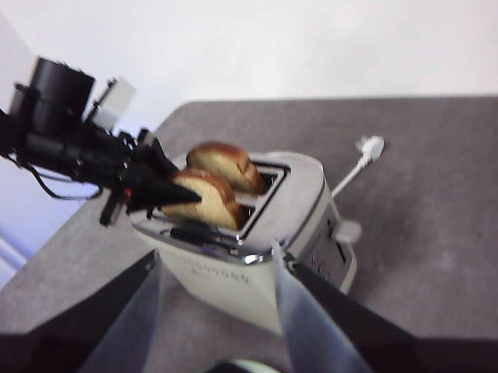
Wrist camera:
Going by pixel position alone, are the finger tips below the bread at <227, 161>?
yes
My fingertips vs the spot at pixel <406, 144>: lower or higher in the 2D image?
lower
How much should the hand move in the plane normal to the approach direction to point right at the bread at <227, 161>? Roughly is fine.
1 centimeter right / 8 centimeters down
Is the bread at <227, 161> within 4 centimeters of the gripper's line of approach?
no
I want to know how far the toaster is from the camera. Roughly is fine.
42 centimeters
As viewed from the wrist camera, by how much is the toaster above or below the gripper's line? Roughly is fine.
16 centimeters down
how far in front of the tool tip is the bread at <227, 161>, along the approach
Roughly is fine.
33 centimeters
